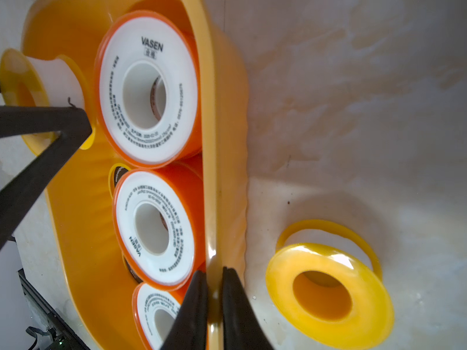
Operator: Whether the all-yellow spool at pixel x=55, y=79 is to the gripper's right. Reply YES or NO.
Robot: NO.
Operator: distance from camera to the all-yellow spool at pixel x=55, y=79? Answer in a sentence.
Robot: From where the picture was taken, the all-yellow spool at pixel x=55, y=79 is about 5 in away.
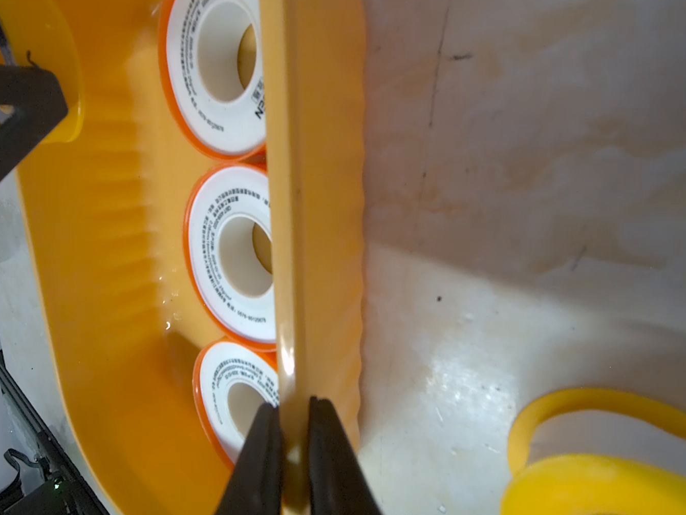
Operator: Whether the yellow spool at pixel x=639, y=486 is to the gripper's right. Reply YES or NO.
Robot: YES.
Operator: distance from camera to the yellow spool at pixel x=639, y=486? Answer in a sentence.
Robot: From where the picture was taken, the yellow spool at pixel x=639, y=486 is about 3 in away.
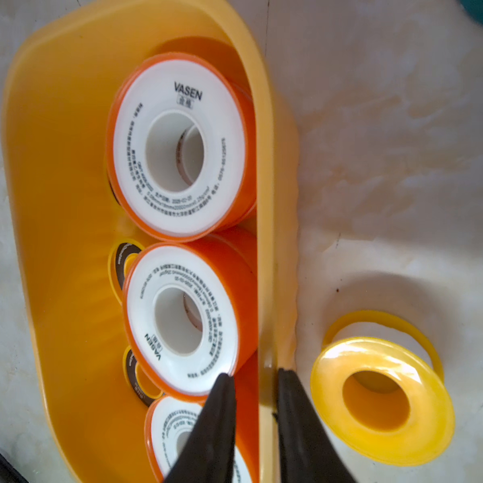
Operator: Whether the storage box at pixel x=53, y=167 is to the gripper's right. Reply YES or NO.
Robot: NO.
Operator: distance from camera to the storage box at pixel x=53, y=167? Answer in a sentence.
Robot: From where the picture was taken, the storage box at pixel x=53, y=167 is about 7 in away.
